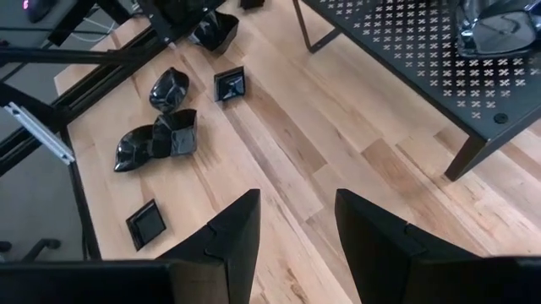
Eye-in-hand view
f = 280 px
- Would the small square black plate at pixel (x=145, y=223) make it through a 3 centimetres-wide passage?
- nope
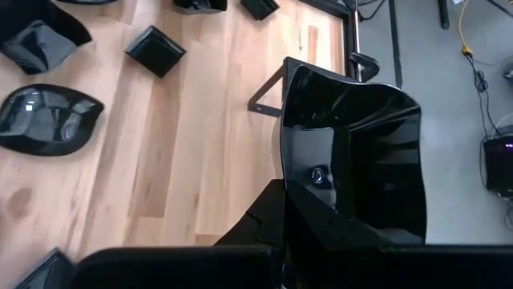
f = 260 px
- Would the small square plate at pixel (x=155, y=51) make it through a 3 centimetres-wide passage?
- nope
